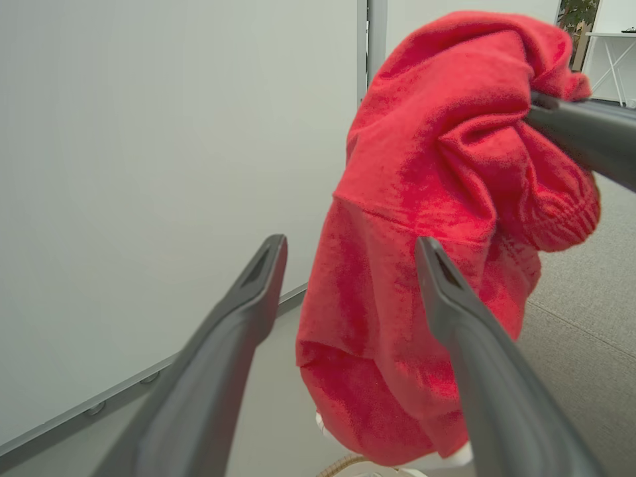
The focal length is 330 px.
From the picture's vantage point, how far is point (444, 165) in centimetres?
10.9

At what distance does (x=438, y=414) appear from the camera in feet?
0.386

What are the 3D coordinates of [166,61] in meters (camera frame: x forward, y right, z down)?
(0.467, -0.219, -0.258)

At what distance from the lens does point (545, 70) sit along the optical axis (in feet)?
0.356

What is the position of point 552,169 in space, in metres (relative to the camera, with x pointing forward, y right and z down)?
(0.108, 0.084, -0.025)

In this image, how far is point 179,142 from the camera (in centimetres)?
52.6

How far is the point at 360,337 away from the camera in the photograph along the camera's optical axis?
0.479 ft

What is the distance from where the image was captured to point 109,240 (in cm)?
52.3

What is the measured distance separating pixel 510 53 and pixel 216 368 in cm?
13.3

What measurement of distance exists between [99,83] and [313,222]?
479 mm

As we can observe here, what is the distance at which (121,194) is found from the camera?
506 mm

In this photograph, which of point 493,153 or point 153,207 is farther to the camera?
point 153,207

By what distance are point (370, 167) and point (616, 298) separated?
1.398 ft

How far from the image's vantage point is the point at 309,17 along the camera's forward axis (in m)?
0.570

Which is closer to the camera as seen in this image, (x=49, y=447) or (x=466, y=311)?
(x=466, y=311)

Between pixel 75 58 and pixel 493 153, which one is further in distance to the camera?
pixel 75 58

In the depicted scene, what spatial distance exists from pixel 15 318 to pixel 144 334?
194 mm

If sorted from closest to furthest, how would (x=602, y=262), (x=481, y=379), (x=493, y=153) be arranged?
1. (x=481, y=379)
2. (x=493, y=153)
3. (x=602, y=262)

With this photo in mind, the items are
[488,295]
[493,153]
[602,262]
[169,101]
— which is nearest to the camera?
[493,153]

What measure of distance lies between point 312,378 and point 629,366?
14.79 inches

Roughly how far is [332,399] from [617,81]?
4.336 m

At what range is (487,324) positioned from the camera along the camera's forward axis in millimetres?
71

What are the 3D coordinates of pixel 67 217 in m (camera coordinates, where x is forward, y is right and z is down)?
(0.473, -0.357, -0.030)
